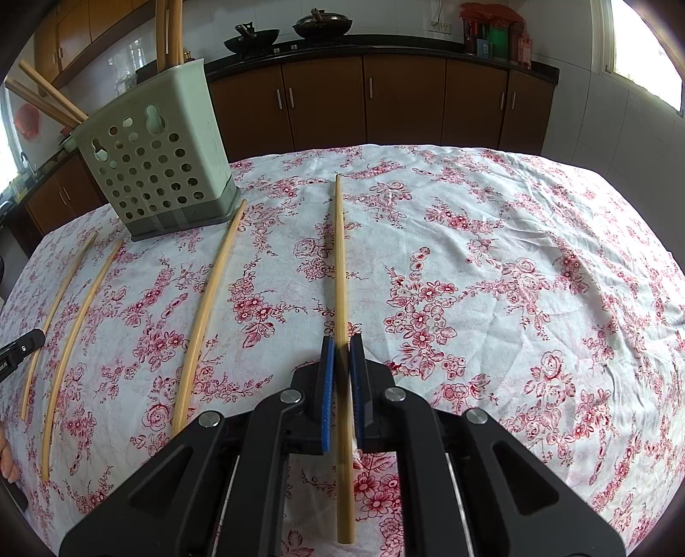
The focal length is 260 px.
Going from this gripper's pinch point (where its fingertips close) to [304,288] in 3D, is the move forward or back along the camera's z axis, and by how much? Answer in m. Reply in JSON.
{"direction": "forward", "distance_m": 0.029}

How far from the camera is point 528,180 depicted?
0.802ft

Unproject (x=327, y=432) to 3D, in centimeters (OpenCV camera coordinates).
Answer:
(-0.4, 4.5, 6.9)

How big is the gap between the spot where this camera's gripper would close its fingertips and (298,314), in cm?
3.4

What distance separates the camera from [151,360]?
0.419 ft

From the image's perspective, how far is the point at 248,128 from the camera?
3.689 feet

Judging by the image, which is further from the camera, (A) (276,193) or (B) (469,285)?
(A) (276,193)

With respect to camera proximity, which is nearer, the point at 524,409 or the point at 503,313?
the point at 524,409

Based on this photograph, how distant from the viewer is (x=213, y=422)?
63 mm

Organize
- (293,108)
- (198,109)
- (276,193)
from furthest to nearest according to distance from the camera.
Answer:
(293,108) → (276,193) → (198,109)

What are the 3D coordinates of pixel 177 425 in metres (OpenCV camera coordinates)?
(-0.082, 0.073, 0.098)

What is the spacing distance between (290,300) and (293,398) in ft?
0.266

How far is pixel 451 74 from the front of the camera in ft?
3.032

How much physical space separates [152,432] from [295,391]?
102mm

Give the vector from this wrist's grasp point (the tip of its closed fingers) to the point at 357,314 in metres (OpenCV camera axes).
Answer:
(0.007, -0.017, 0.014)

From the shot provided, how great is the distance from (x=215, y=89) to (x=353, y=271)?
4.398 feet

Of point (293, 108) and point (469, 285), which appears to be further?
point (293, 108)

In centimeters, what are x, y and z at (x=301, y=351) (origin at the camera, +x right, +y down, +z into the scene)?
(-2.0, 3.8, 13.1)

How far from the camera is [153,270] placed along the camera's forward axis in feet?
0.592

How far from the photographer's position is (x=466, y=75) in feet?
2.993

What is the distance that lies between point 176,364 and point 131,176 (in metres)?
0.165

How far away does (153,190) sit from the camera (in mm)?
177

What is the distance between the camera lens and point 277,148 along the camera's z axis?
1231mm

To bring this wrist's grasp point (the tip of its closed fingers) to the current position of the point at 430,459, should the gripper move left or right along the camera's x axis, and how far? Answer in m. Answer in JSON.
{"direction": "right", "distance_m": 0.021}

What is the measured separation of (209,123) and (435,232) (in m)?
0.201

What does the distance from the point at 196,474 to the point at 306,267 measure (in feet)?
0.453

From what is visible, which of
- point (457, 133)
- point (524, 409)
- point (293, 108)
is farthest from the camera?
point (457, 133)
